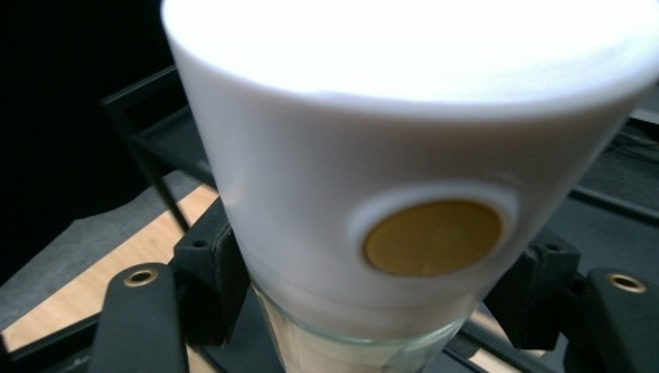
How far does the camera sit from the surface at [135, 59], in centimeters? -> It's 103.6 centimeters away.
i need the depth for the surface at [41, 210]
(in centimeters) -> The camera is 101.6 centimeters from the surface at [41, 210].
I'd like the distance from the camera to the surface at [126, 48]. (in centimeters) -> It's roughly 100.5 centimeters from the lens.
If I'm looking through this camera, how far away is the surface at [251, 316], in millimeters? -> Approximately 459 millimeters.
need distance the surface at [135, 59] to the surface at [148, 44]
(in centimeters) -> Straight line: 6.3 centimeters.
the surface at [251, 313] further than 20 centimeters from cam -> Yes.
